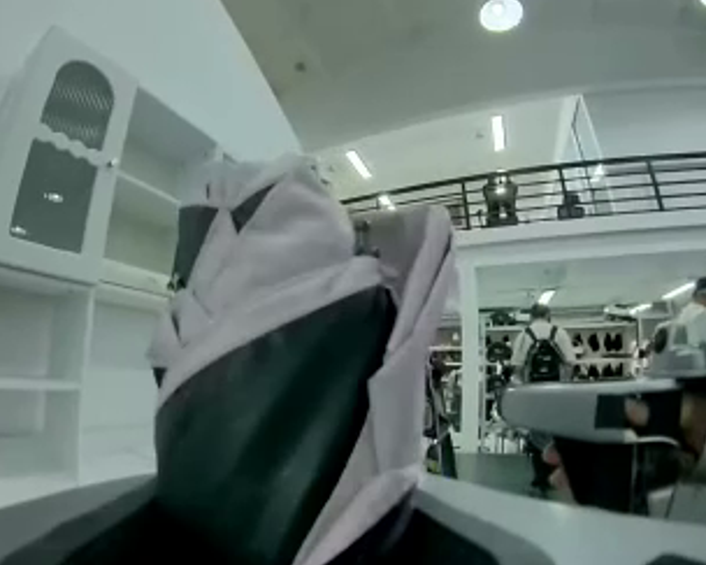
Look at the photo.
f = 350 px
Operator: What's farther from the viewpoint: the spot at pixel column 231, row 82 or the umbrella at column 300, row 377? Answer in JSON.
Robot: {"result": "spot at pixel column 231, row 82"}
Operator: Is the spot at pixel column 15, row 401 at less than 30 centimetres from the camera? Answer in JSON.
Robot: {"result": false}
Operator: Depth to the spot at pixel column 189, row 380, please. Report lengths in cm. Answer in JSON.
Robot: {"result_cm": 7.8}
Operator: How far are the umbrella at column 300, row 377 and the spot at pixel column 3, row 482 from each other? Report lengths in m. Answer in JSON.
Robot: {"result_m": 0.929}
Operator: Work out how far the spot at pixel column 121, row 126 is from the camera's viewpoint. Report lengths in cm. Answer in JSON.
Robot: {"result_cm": 77.3}
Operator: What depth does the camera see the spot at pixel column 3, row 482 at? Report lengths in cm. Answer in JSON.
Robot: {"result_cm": 45.8}
